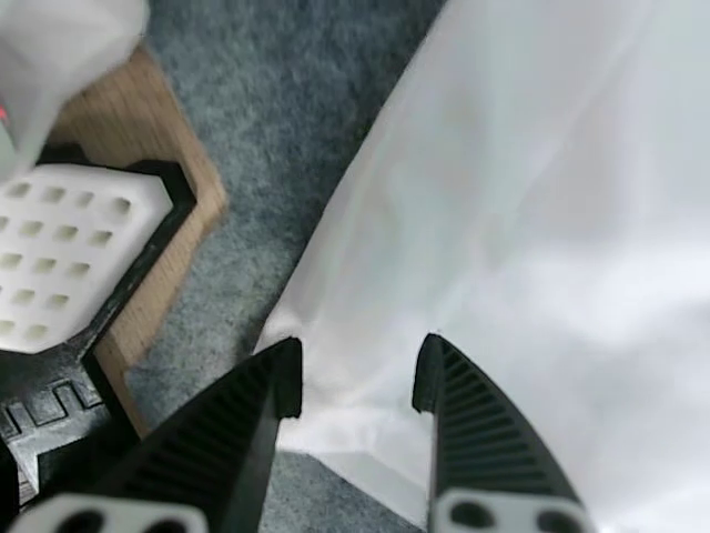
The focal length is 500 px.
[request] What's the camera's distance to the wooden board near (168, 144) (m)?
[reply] The camera sees the wooden board near (168, 144) at a depth of 0.159 meters.
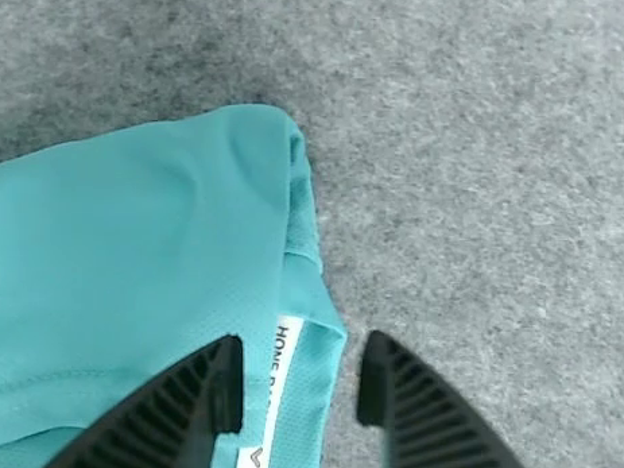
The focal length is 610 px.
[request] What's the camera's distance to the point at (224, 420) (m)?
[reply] The camera sees the point at (224, 420) at a depth of 0.117 meters.
